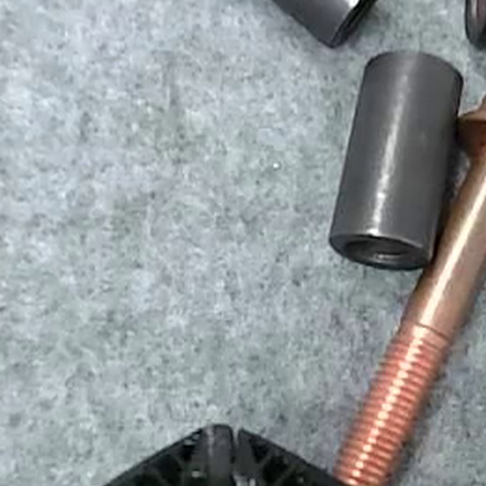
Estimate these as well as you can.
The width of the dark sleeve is 0.018 m.
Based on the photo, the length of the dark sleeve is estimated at 0.036 m.
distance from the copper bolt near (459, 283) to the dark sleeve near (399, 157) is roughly 0.024 m
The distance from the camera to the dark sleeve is 0.138 m.
